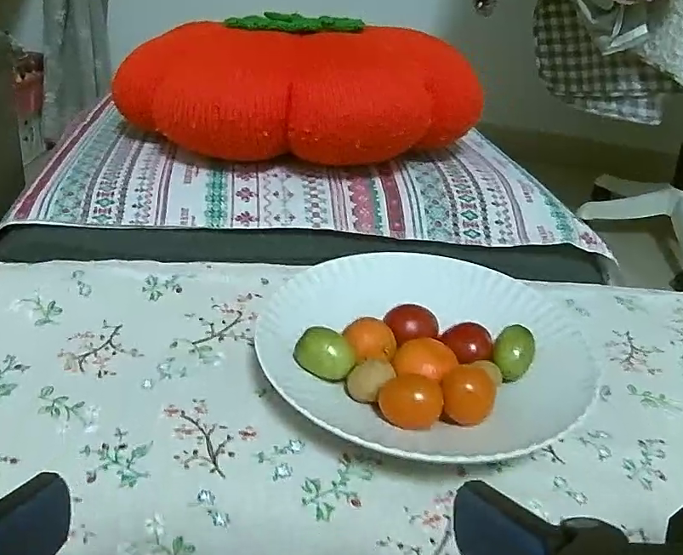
how much farther pixel <378, 288> is than pixel <197, 480>: 14.5cm
depth to pixel <128, 279>: 46.0cm
sensor-to-pixel <445, 280> distance: 46.7cm
further back: pixel <78, 3> or pixel <677, 65>: Pixel <78, 3>
distance from camera to pixel <257, 224>: 50.9cm
distance from pixel <257, 224> to pixel <78, 3>: 151.5cm
distance from pixel <378, 288> to pixel <128, 279>: 18.6cm
